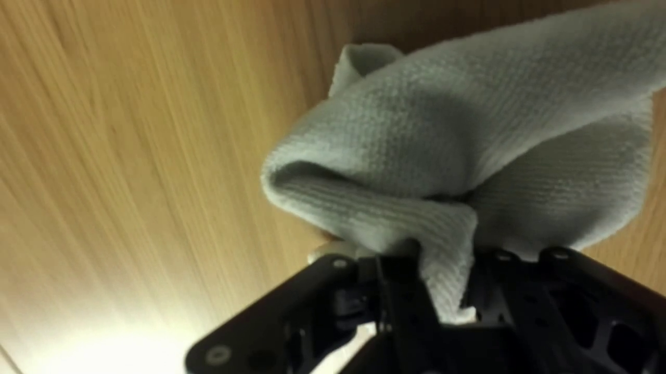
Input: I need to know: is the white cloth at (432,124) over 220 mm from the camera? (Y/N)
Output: N
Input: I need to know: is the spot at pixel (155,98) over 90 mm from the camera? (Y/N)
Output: Y
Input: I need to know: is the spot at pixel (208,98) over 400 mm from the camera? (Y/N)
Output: N
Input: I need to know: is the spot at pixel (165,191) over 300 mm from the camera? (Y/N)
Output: N
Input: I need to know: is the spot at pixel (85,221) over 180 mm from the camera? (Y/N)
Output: Y
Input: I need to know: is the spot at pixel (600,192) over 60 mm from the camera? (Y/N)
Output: Y
